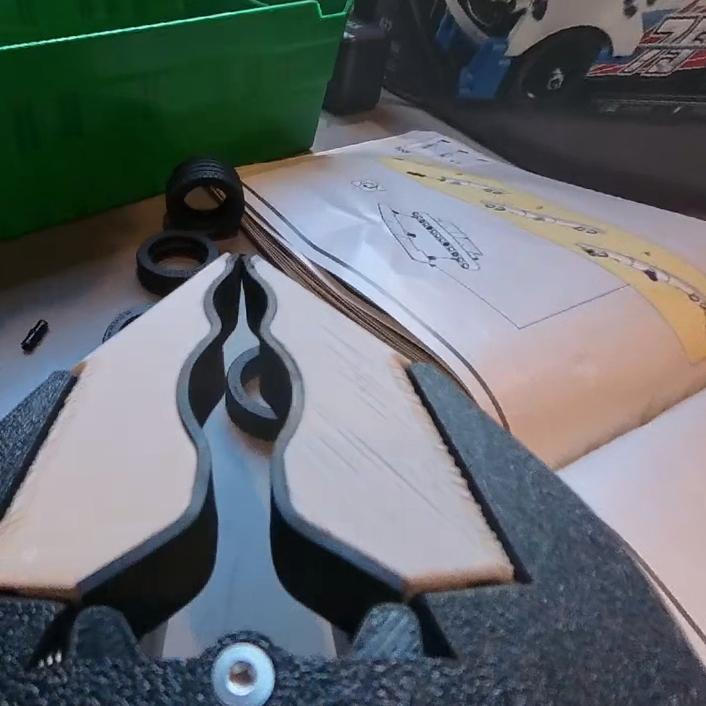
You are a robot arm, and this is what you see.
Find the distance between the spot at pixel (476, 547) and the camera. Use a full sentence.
In this image, the depth of the spot at pixel (476, 547) is roughly 7.4cm.
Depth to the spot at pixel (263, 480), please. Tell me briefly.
The spot at pixel (263, 480) sits 21.1cm from the camera.
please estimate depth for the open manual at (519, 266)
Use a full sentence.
Seen from the camera, the open manual at (519, 266) lies at a depth of 27.2cm.
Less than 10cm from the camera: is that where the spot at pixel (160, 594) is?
Yep
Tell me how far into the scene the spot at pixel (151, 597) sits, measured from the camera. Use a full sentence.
The spot at pixel (151, 597) has a depth from the camera of 6.7cm.
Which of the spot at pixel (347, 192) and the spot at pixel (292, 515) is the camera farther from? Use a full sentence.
Of the spot at pixel (347, 192) and the spot at pixel (292, 515), the one farther from the camera is the spot at pixel (347, 192).
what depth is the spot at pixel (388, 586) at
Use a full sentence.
Seen from the camera, the spot at pixel (388, 586) lies at a depth of 6.8cm.
